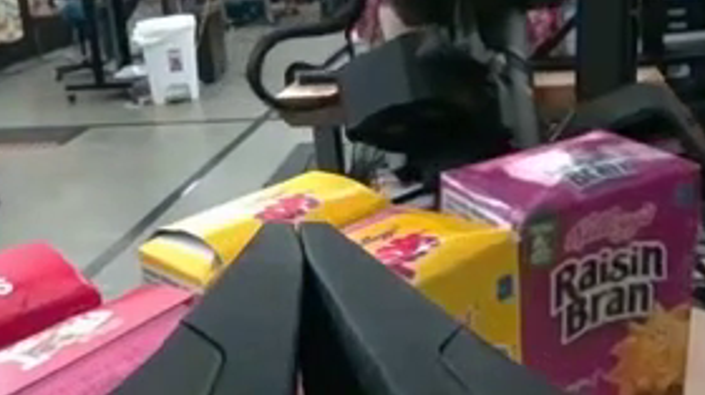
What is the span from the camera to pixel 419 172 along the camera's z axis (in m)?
0.38

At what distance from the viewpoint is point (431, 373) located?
0.07 meters

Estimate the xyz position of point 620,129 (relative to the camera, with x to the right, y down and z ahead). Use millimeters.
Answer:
(102, -27, 333)

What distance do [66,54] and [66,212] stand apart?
300.2 centimetres

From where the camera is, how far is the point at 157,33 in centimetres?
537.1

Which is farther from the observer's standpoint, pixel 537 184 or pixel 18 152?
pixel 18 152

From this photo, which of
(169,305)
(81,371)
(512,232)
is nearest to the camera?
(81,371)

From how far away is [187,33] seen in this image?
5.39m

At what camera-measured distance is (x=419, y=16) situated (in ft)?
1.25

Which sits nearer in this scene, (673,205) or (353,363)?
(353,363)

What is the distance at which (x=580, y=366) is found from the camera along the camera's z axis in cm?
27.7

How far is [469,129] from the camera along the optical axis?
36.7 centimetres

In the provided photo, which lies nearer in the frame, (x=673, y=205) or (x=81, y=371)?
(x=81, y=371)

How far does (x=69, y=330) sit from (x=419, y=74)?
0.20 meters

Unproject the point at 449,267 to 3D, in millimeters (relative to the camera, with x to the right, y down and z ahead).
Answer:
(24, 18, 221)

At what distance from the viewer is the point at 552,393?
6.8 cm

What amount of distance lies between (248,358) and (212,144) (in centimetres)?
450.2

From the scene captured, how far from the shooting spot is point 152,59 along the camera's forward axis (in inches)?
213.38

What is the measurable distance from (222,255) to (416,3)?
7.97 inches

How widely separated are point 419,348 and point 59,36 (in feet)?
21.26

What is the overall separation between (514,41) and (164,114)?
4918 mm

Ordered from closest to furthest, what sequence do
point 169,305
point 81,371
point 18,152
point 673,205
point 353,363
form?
point 353,363 → point 81,371 → point 169,305 → point 673,205 → point 18,152

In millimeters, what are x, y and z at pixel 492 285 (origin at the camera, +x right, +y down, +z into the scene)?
(37, 24, 237)
